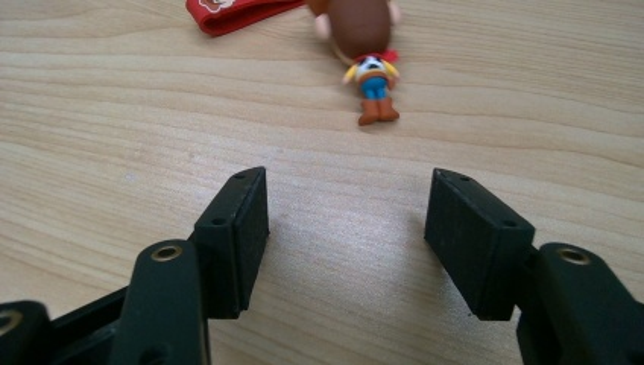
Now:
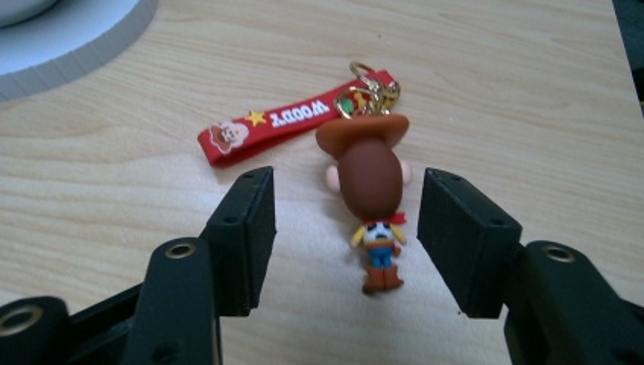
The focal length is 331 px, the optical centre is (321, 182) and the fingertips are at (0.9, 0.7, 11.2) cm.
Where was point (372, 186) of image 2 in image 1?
[360, 15]
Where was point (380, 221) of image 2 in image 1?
[371, 55]
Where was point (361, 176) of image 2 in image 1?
[348, 9]
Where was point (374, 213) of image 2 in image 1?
[364, 46]
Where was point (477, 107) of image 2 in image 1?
out of view
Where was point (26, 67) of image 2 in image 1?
out of view
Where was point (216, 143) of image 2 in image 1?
[204, 4]
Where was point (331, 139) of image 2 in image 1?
out of view
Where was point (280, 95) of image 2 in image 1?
out of view
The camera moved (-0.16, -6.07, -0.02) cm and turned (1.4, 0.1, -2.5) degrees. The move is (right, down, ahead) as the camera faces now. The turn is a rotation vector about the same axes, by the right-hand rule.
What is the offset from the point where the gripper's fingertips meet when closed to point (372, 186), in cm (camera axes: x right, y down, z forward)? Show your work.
In image 1: (360, 15)
Lens distortion: small
Without the rotation = (360, 15) rotated by (-1.4, -0.1, 2.5) degrees = (366, 27)
Parallax in y = 27 − 186 = -159 px
Pixels from centre = 27 − 182 = -155 px
Depth = (focal length × move down − pixels from centre × move ahead) ÷ parallax = (331 × (-6.07) − (-155) × (-0.02)) ÷ (-159) = (-2009.17 − 3.1) ÷ (-159) = -2012.27 ÷ (-159) = 12.7 cm
Right of the camera = (x − centre x) × depth ÷ focal length = (372 − 321) × 12.7 ÷ 331 = 2.0 cm
Down from the camera = (y − centre y) × depth ÷ focal length = (186 − 182) × 12.7 ÷ 331 = 0.2 cm
Offset = (right, down, depth) − fingertips = (2.0, 0.2, 12.7) − (0.9, 0.7, 11.2) = (1.1, -0.5, 1.5) cm
Would the fingertips close on that exact spot? maybe
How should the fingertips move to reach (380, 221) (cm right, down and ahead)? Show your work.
In image 1: (371, 55)
Lens distortion: small
Without the rotation = (371, 55) rotated by (-1.4, -0.1, 2.5) degrees = (375, 66)
Parallax in y = 66 − 221 = -155 px
Pixels from centre = 66 − 182 = -116 px
Depth = (focal length × move down − pixels from centre × move ahead) ÷ parallax = (331 × (-6.07) − (-116) × (-0.02)) ÷ (-155) = (-2009.17 − 2.32) ÷ (-155) = -2011.49 ÷ (-155) = 13.0 cm
Right of the camera = (x − centre x) × depth ÷ focal length = (380 − 321) × 13.0 ÷ 331 = 2.3 cm
Down from the camera = (y − centre y) × depth ÷ focal length = (221 − 182) × 13.0 ÷ 331 = 1.5 cm
Offset = (right, down, depth) − fingertips = (2.3, 1.5, 13.0) − (0.9, 0.7, 11.2) = (1.4, 0.8, 1.8) cm
Would the fingertips close on that exact spot? maybe
